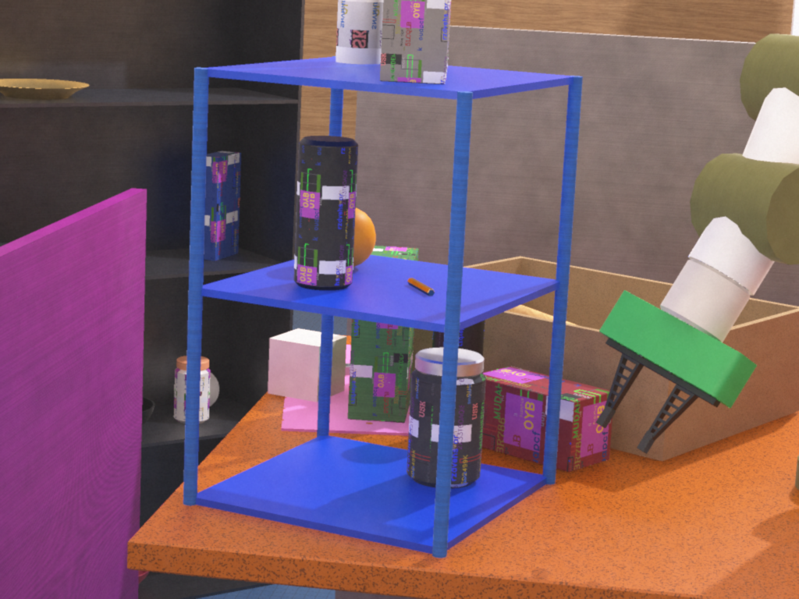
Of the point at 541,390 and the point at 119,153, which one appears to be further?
the point at 119,153

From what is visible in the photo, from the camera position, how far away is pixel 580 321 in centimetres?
226.6

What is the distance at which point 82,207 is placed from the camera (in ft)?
10.12

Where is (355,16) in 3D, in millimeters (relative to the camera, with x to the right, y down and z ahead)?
(-41, -265, 1718)

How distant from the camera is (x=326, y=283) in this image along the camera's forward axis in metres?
1.64

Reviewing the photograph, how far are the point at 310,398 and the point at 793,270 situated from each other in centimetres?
83.1

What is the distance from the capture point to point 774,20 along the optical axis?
5.09 m

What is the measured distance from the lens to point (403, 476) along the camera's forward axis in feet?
5.78

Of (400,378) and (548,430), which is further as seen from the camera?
(400,378)

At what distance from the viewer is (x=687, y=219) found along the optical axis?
2.55 meters

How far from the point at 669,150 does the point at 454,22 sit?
110.15 inches

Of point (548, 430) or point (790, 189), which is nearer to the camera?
point (790, 189)

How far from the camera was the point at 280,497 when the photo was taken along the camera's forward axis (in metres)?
1.68

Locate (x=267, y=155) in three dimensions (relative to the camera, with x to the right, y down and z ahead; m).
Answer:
(-0.226, -0.246, 3.141)

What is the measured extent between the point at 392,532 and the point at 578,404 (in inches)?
11.64

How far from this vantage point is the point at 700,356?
61.71 inches

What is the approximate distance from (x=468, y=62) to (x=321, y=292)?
987mm
